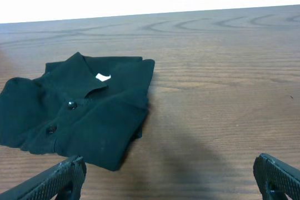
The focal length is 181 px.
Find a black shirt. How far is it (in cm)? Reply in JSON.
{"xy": [74, 116], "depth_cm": 22.4}
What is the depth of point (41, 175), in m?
0.069
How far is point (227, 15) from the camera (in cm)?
53.2
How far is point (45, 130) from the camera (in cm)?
21.1
